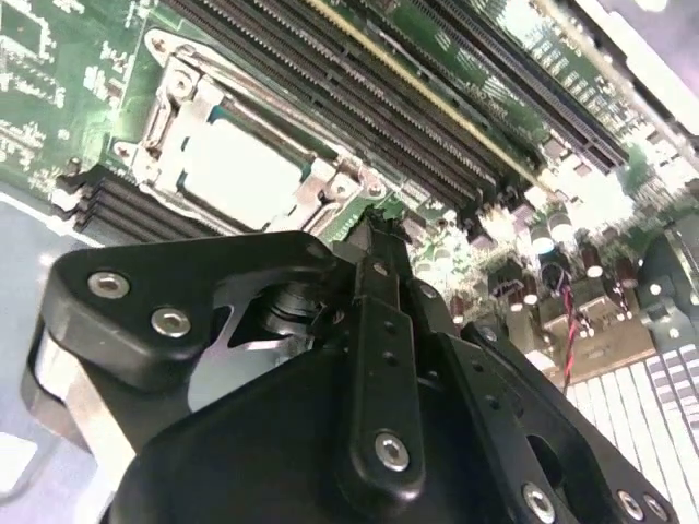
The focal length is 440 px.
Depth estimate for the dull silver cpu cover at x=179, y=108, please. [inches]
6.3 in
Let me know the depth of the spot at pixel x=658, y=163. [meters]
0.149 m
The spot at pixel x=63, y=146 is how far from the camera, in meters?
0.190 m
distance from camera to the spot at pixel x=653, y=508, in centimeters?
7.8 cm
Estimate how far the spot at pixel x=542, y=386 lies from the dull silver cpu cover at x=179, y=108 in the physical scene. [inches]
5.9 in
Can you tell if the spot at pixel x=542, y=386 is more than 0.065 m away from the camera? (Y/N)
Y
